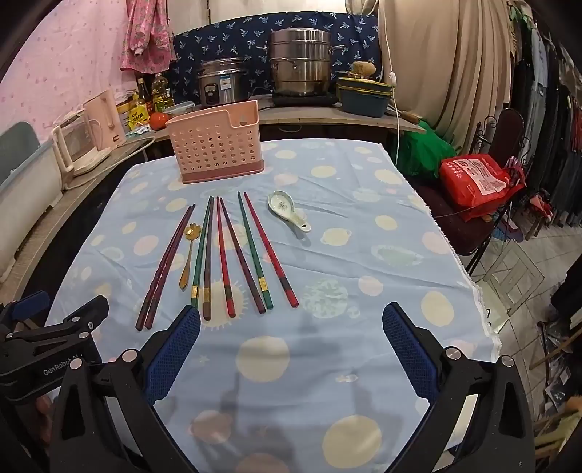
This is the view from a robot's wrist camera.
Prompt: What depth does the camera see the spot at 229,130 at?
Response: roughly 376 millimeters

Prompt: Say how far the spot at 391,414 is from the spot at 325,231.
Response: roughly 244 millimeters

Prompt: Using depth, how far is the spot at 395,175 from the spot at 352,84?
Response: roughly 486 millimeters

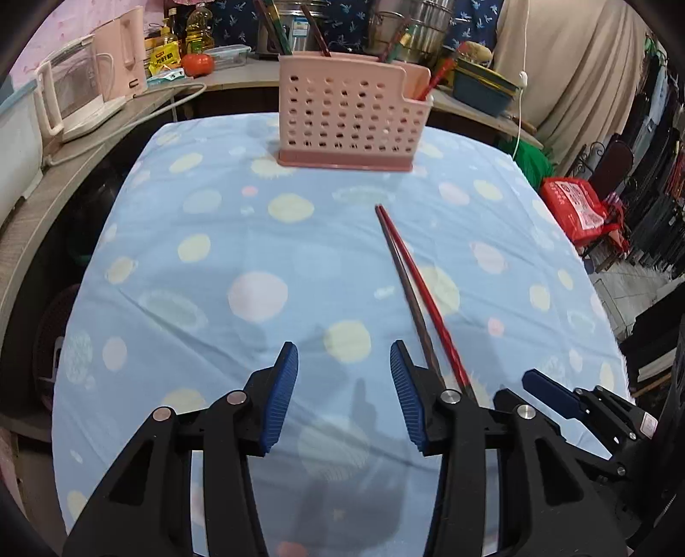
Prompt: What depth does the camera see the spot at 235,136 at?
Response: roughly 351 millimeters

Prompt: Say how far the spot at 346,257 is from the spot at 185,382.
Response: roughly 170 millimeters

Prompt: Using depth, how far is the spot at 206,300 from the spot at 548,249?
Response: roughly 425 millimeters

